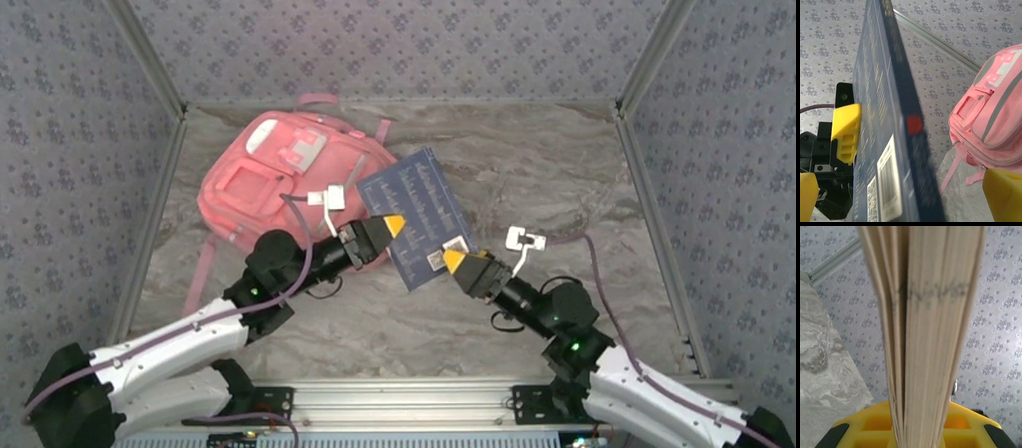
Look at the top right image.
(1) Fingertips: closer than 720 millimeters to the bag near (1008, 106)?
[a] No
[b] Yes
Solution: [b]
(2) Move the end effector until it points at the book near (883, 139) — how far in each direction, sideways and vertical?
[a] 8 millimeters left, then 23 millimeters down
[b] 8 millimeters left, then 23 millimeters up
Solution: [b]
